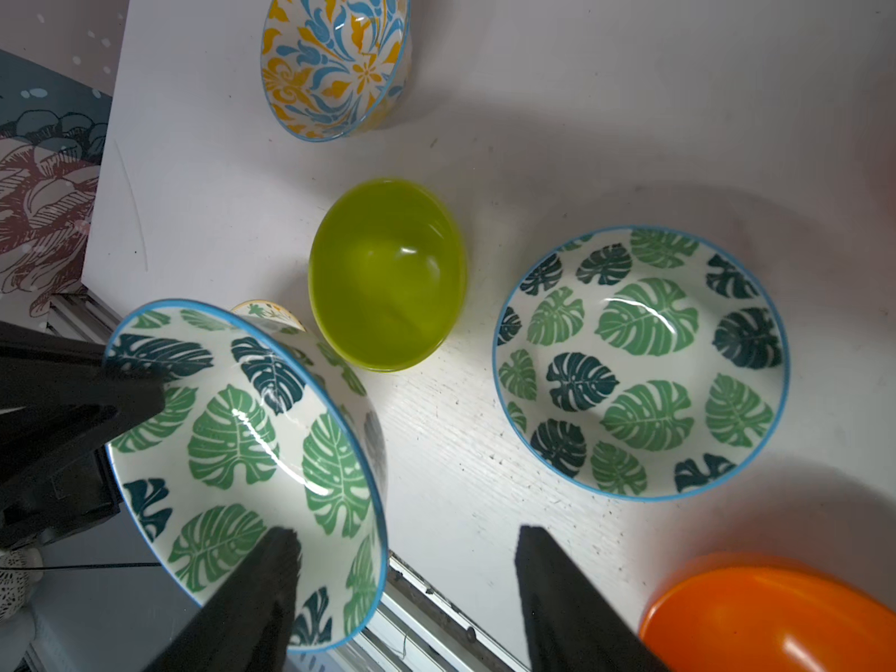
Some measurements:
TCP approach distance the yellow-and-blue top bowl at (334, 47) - 11.3 in.
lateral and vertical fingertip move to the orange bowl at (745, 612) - 6.8 in to the right and 4.5 in down.
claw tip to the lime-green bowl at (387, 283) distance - 7.6 in.
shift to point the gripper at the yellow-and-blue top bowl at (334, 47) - 2.2 in to the left and 5.6 in up.
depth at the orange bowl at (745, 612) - 7.5 in.
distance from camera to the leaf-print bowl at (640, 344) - 7.8 in.
